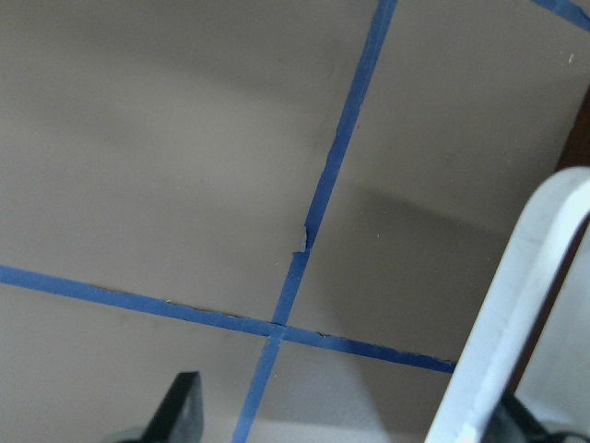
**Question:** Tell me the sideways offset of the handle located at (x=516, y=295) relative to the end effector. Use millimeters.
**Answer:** right by 70

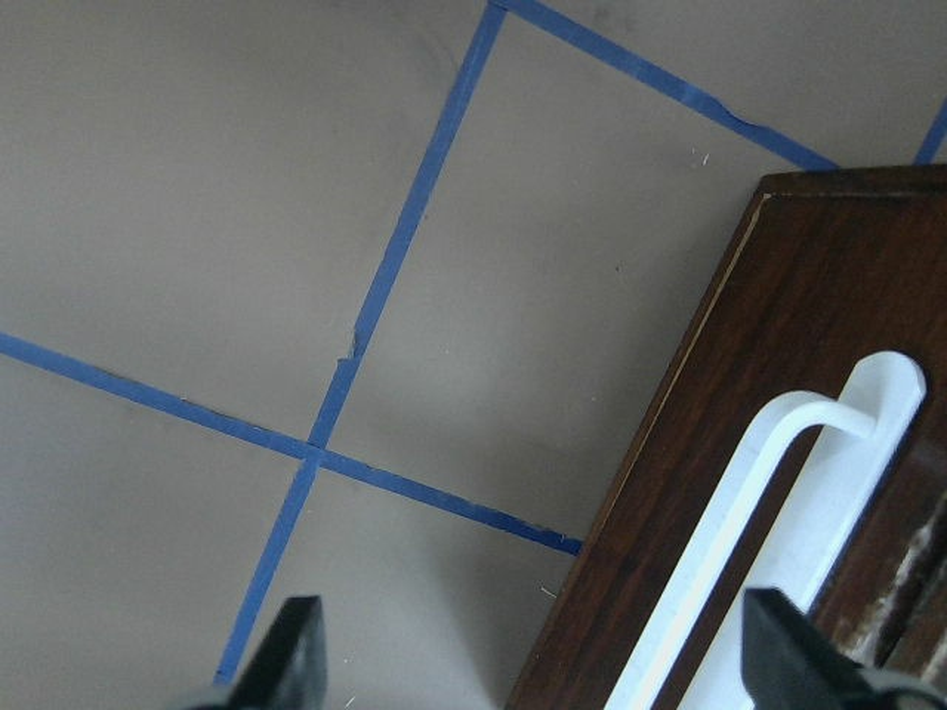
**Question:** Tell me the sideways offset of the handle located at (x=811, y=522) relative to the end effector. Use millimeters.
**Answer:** right by 94

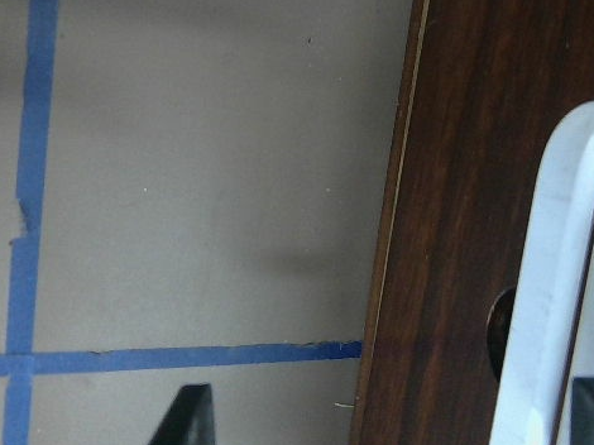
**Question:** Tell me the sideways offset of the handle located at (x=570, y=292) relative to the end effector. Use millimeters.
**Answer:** right by 38

